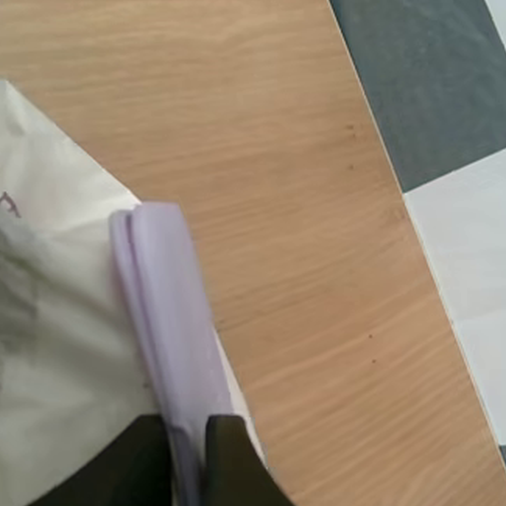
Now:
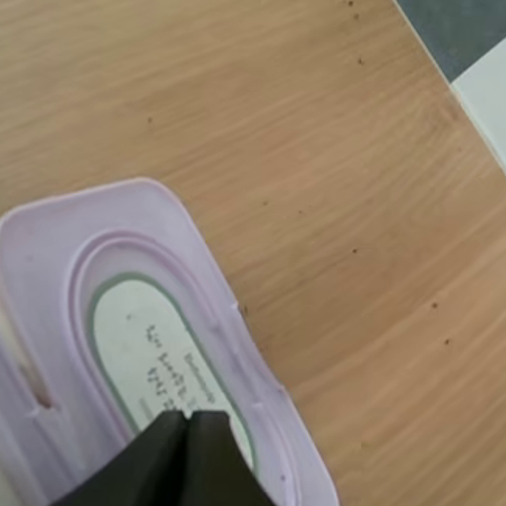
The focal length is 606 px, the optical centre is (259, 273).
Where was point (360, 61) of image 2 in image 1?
[351, 168]
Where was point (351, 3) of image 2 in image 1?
[351, 127]
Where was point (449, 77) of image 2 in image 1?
[403, 189]
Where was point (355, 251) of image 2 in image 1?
[329, 290]
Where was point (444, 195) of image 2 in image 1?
[387, 266]
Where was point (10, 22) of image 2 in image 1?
[145, 93]
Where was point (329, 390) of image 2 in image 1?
[299, 375]
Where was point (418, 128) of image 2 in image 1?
[379, 219]
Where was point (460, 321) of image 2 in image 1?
[383, 349]
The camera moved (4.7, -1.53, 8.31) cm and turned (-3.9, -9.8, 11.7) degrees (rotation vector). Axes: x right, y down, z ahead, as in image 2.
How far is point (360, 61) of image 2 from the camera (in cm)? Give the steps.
In image 1: (351, 168)
Lens distortion: small
Without the rotation = (351, 168) rotated by (3.9, 9.8, -11.7) degrees = (433, 92)
Parallax in x = 433 - 360 = 73 px
Pixels from centre = 433 - 259 = 174 px
Depth = (focal length * move right - pixels from centre * move ahead) / parallax = (606 * 4.7 - 174 * 8.31) / 73 = (2848.2 - 1445.94) / 73 = 1402.26 / 73 = 19.2 cm
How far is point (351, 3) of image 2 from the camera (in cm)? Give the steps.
In image 1: (351, 127)
Lens distortion: small
Without the rotation = (351, 127) rotated by (3.9, 9.8, -11.7) degrees = (425, 49)
Parallax in x = 425 - 351 = 74 px
Pixels from centre = 425 - 259 = 166 px
Depth = (focal length * move right - pixels from centre * move ahead) / parallax = (606 * 4.7 - 166 * 8.31) / 74 = (2848.2 - 1379.46) / 74 = 1468.74 / 74 = 19.8 cm
